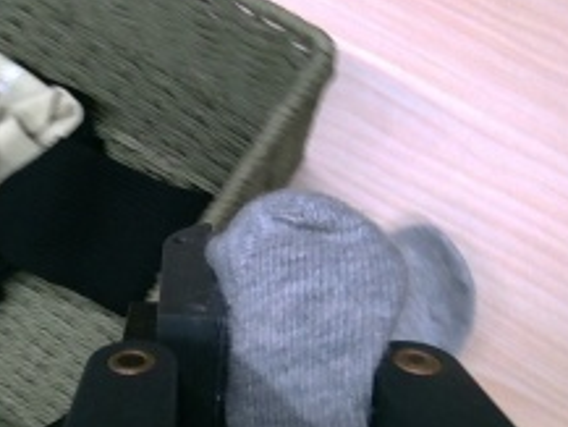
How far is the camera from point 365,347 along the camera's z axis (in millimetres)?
78

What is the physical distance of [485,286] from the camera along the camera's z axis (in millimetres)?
316

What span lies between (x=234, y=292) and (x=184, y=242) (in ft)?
0.089

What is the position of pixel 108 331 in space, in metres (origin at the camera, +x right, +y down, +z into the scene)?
(-0.095, 0.064, 0.296)

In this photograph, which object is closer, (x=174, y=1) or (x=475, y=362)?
(x=174, y=1)

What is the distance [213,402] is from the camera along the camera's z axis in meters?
0.079

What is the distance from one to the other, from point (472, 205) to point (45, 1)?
0.268 meters

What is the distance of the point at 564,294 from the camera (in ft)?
1.038

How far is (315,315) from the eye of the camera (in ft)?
0.260

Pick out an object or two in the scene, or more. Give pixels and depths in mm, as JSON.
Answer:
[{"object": "grey sock", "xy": [304, 318], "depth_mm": 79}, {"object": "basket", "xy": [278, 121], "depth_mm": 200}, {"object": "black sock", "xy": [82, 226], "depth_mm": 276}]

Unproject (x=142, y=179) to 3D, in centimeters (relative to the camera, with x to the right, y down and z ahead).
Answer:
(-7.2, -1.7, 28.2)

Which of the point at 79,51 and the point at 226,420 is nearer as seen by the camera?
the point at 226,420

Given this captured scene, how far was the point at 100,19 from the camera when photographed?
304 millimetres

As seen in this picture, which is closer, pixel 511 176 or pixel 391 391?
pixel 391 391

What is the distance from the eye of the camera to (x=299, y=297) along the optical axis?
0.080 metres

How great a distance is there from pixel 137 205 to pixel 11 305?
97 mm

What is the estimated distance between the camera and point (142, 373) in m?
0.068

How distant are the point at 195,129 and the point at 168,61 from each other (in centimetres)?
3.9
